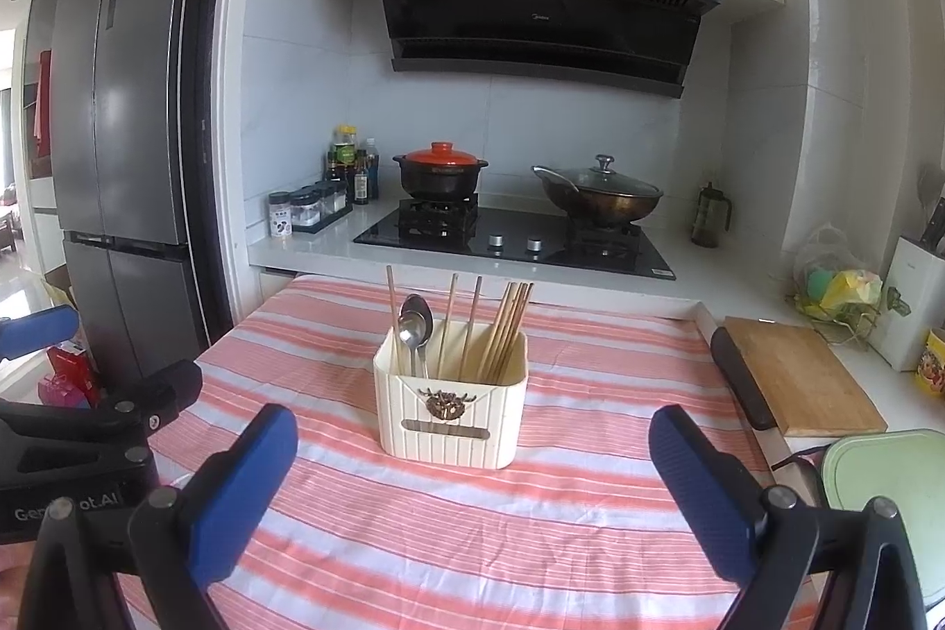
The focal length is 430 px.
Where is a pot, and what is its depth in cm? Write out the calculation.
Pixel: (434, 173)
Edge pixels: (401, 185), (481, 160)
Apparent size = √((481 − 401)² + (185 − 160)²) = 84 px
True size ≈ 22.1 cm
Depth = focal length × true size / apparent size = 430 × 22.1 / 84 = 113.1 cm
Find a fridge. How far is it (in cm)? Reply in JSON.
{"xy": [122, 126], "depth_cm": 82.0}
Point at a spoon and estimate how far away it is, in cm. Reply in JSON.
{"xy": [415, 304], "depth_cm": 52.1}
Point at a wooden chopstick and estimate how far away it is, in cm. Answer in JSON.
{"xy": [442, 339], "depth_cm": 53.6}
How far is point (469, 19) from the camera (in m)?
1.040
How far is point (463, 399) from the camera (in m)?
0.424
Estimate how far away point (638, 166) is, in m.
1.274
